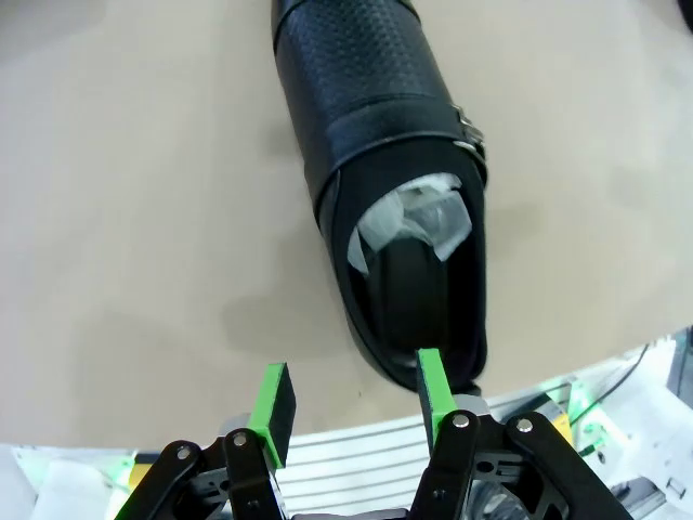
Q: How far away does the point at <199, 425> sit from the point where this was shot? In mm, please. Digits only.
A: 262
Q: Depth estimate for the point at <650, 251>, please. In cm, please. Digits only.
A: 28.3
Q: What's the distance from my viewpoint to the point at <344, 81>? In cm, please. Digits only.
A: 15.8
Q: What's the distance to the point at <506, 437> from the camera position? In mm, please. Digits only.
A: 93
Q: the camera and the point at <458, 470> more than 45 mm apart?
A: Yep
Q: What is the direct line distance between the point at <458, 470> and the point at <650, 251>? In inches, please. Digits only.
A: 12.9
